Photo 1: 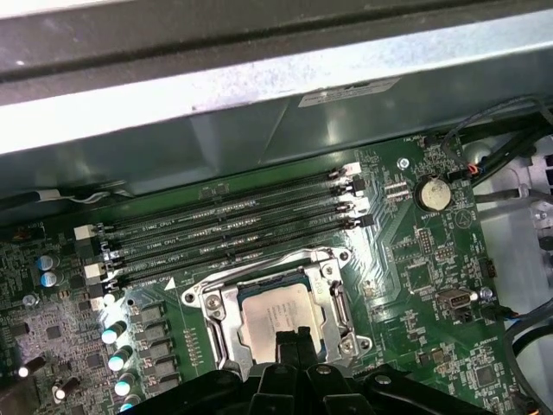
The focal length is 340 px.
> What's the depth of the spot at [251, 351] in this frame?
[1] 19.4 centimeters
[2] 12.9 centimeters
[1]
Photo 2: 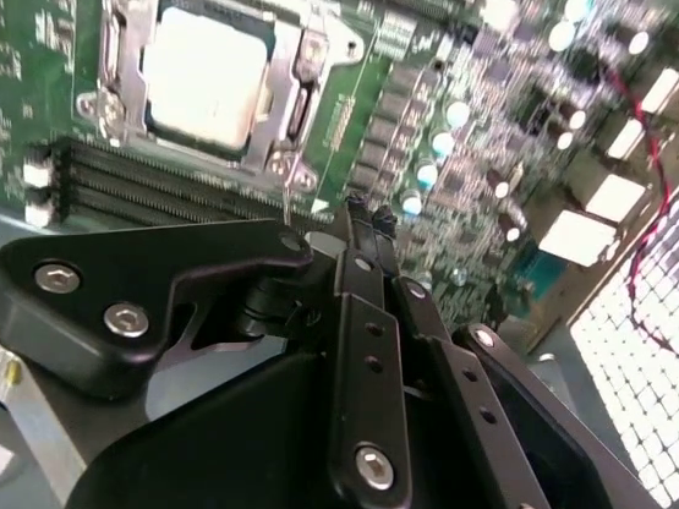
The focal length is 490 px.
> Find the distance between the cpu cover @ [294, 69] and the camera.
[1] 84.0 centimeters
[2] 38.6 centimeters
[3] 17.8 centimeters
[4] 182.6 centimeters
[3]
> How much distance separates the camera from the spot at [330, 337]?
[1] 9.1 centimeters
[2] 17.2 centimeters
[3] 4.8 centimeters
[1]
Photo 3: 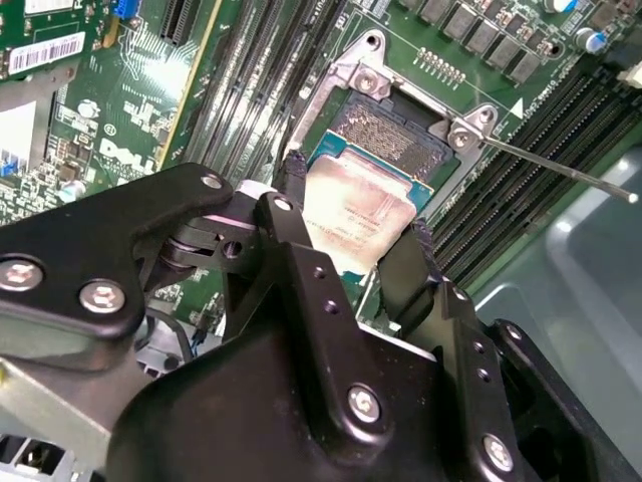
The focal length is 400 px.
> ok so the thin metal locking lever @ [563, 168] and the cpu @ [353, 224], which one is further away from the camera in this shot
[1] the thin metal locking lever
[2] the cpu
[2]
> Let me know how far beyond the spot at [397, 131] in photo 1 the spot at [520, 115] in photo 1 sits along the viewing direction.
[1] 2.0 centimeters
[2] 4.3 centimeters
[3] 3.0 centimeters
[2]
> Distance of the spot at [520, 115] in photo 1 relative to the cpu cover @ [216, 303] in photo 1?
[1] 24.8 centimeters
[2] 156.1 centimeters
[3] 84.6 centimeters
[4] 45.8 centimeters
[1]
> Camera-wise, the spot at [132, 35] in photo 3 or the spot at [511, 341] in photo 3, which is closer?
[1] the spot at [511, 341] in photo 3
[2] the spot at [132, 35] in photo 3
[1]
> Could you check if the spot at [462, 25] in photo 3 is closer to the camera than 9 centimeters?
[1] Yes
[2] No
[2]
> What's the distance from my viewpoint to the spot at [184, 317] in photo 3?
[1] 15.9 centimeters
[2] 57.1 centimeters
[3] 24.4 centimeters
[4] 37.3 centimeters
[3]
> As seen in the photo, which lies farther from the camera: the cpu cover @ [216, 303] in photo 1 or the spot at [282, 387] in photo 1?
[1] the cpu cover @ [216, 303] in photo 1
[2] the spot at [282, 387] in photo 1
[1]
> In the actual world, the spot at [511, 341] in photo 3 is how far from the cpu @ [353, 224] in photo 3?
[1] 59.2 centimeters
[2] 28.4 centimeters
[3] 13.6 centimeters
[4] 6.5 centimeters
[4]
